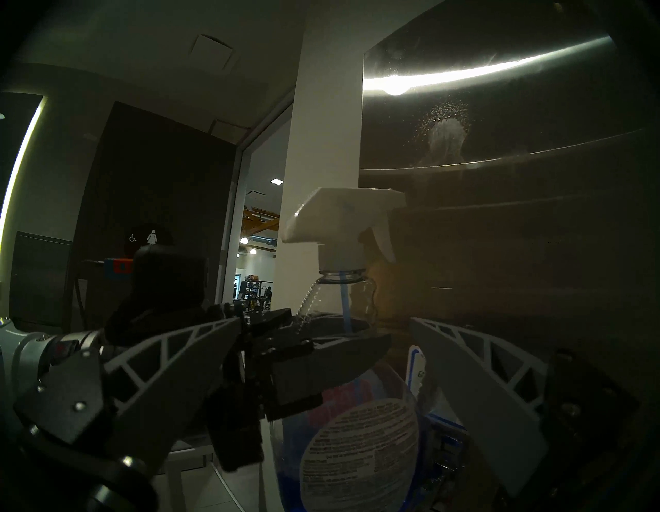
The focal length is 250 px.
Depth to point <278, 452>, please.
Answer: 148 millimeters or so.
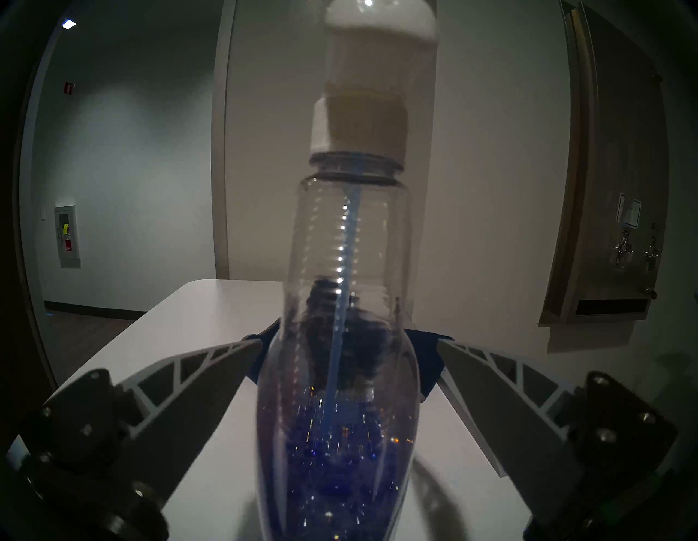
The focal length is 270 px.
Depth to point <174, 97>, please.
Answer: 1861 millimeters or so.
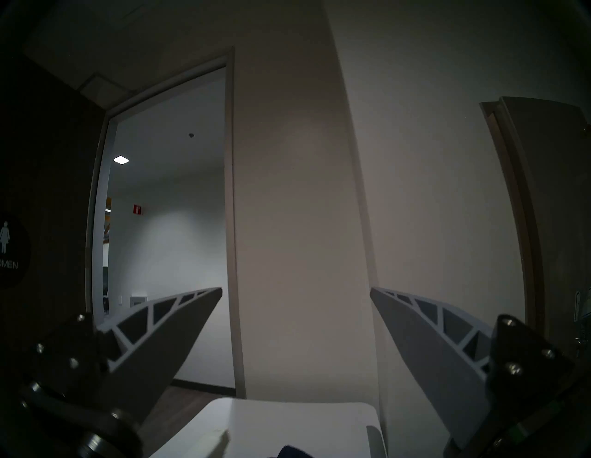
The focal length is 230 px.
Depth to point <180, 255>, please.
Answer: 2713 millimeters or so.
